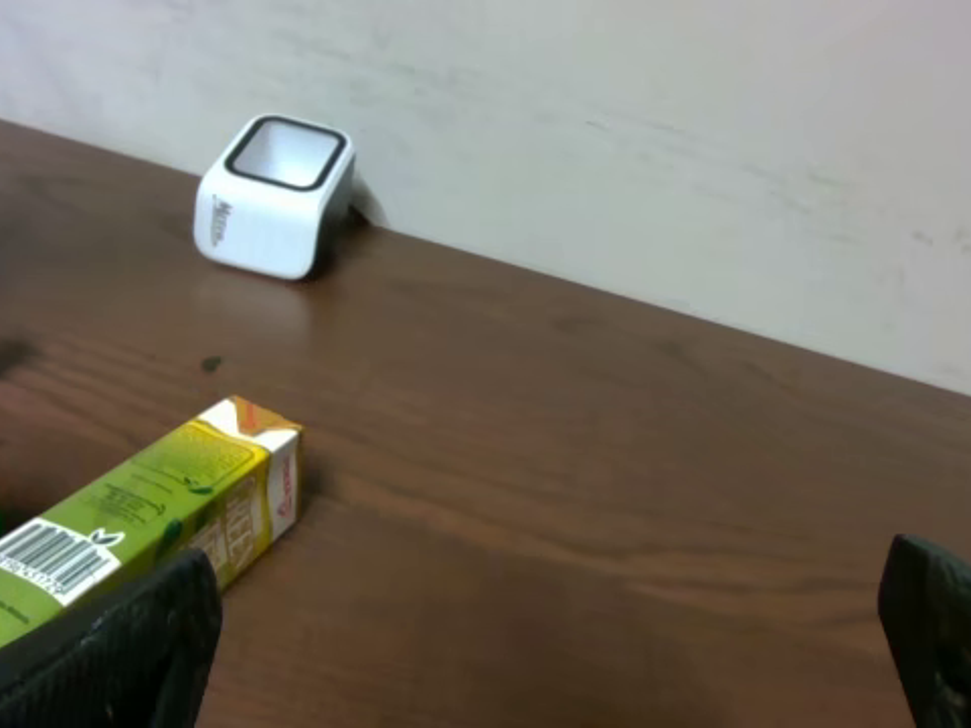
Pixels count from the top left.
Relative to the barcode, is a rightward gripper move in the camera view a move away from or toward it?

away from

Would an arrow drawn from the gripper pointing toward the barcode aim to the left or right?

left

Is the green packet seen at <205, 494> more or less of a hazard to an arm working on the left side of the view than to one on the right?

more

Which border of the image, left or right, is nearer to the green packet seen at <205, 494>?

left

